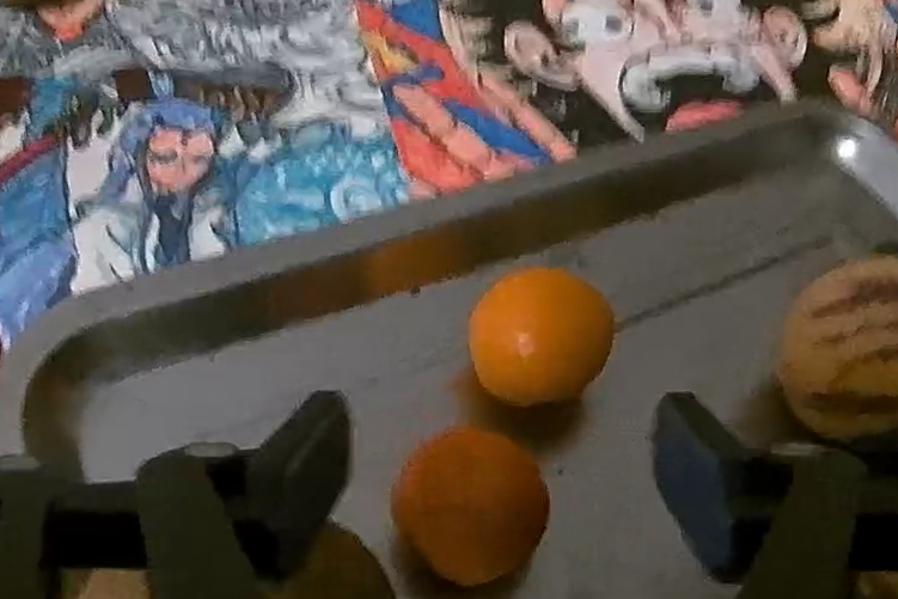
How wide is the small orange fruit at column 543, row 324, for grasping purposes? (Unit: centimetres) Digits only.
3.5
Depth to the small orange fruit at column 543, row 324, please. (Unit: centimetres) Digits only.
20.6
